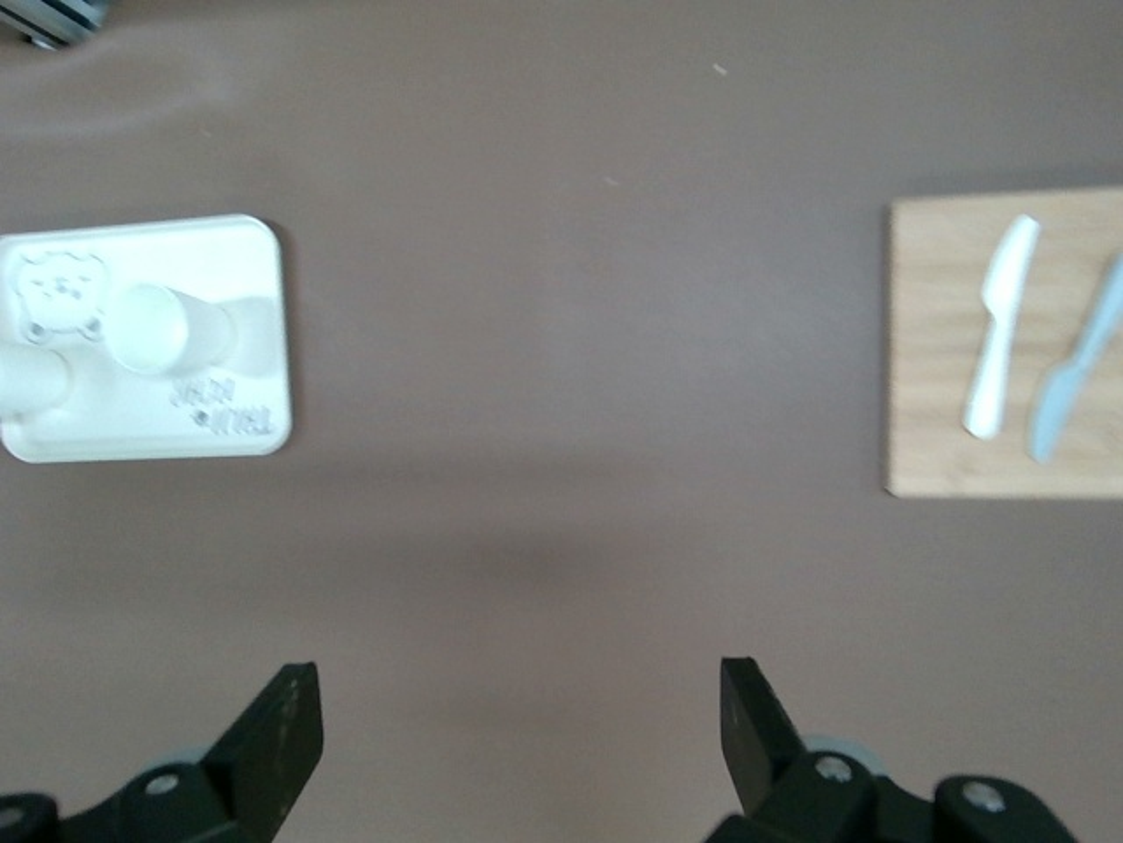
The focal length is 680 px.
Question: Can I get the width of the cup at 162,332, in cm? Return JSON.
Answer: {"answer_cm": 7.1}

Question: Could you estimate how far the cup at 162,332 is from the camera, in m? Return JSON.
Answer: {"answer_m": 0.579}

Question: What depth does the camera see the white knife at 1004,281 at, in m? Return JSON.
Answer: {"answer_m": 0.530}

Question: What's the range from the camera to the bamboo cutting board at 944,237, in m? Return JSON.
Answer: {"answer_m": 0.535}

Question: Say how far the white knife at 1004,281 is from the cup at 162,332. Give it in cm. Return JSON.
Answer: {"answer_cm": 69.5}

